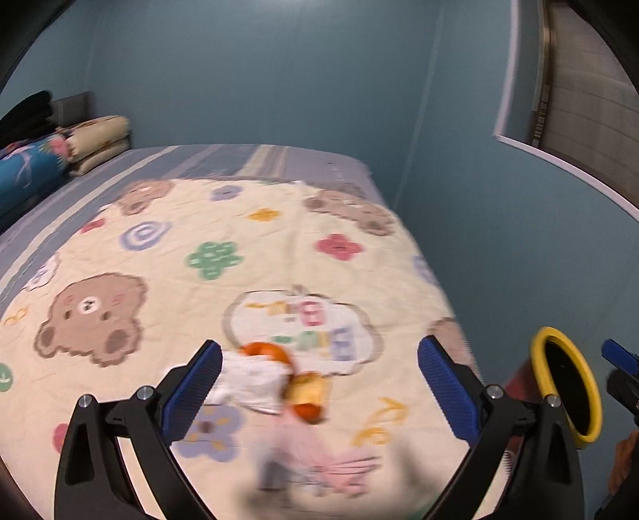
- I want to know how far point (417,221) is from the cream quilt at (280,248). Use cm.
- 111.4 cm
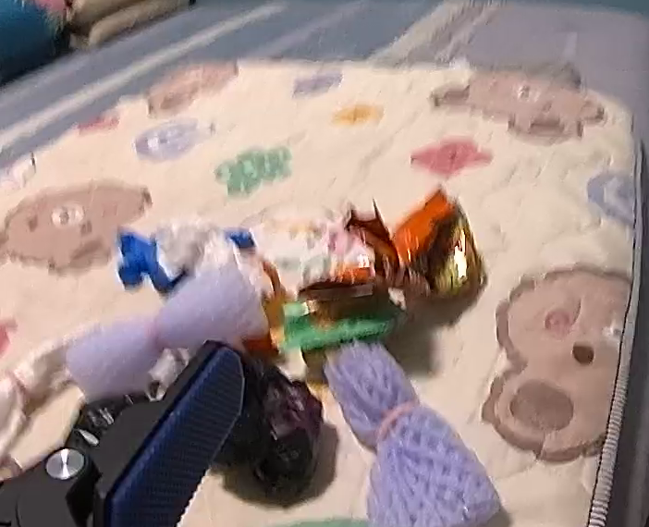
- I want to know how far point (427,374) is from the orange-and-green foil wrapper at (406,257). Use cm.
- 8.0 cm
